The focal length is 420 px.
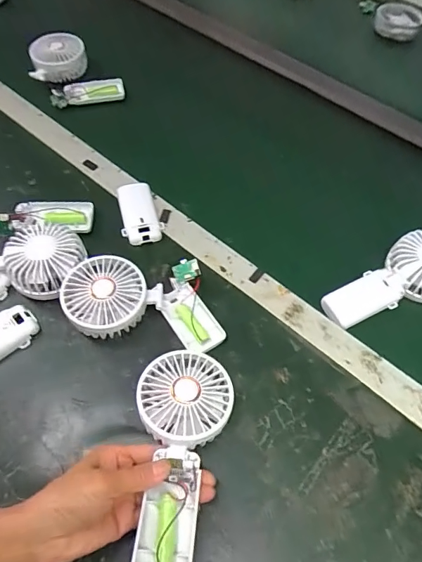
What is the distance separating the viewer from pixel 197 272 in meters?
0.481

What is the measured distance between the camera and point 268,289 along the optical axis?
19.58 inches

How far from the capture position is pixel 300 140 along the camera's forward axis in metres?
0.937

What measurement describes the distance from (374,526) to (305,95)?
0.760 metres

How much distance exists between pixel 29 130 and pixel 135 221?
265mm

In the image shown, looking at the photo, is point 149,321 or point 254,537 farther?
point 149,321

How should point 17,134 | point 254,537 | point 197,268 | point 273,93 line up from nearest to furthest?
point 254,537 → point 197,268 → point 17,134 → point 273,93

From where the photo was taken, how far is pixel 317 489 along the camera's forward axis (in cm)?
38.6

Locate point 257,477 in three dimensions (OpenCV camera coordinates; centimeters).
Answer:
(4.3, 18.2, 38.7)

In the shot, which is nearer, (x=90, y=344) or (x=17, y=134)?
(x=90, y=344)

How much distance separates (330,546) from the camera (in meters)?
0.362

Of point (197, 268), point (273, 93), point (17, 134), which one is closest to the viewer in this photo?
point (197, 268)

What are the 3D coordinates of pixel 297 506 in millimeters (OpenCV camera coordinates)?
(78, 204, 377)

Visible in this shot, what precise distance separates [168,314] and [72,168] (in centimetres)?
28.1

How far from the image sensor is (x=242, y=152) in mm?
1074

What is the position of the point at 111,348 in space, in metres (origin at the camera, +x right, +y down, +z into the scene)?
(-0.108, 0.073, 0.452)

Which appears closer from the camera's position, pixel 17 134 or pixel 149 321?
pixel 149 321

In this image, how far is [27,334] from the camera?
450 millimetres

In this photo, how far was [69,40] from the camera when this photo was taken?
74.2 centimetres

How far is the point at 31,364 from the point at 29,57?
53.9 centimetres

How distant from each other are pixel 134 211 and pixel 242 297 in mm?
182

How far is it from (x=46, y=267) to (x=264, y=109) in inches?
27.09

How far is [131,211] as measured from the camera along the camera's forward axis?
0.544m
